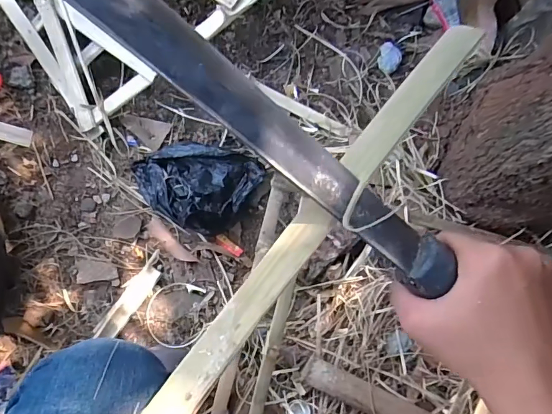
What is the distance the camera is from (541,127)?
0.564 metres

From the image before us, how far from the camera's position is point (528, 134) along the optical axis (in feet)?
1.922

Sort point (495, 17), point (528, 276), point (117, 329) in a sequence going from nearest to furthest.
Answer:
point (528, 276) → point (117, 329) → point (495, 17)

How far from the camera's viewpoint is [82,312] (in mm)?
662

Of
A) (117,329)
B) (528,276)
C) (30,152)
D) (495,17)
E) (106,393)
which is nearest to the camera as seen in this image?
(106,393)

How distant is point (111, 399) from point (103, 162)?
589mm

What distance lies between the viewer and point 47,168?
0.738 m

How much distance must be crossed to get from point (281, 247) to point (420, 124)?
637 millimetres

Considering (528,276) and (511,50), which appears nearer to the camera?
(528,276)

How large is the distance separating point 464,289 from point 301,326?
484 mm

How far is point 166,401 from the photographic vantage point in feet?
0.758

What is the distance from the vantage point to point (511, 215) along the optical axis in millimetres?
725

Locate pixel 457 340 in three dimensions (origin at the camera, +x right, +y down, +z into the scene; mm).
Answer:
(110, 83, 270)

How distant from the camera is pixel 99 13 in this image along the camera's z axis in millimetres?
229

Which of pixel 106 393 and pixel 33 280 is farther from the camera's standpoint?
pixel 33 280

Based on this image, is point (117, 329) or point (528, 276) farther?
point (117, 329)

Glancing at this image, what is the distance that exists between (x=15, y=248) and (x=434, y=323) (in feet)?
2.215

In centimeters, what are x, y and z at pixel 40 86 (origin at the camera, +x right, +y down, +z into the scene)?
(-44.9, -22.9, 78.5)

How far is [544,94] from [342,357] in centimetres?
45.2

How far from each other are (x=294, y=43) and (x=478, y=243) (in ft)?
2.274

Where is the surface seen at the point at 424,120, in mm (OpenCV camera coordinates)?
(263, -152, 825)

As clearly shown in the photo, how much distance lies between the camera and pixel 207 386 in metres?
0.233

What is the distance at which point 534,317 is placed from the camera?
260 millimetres
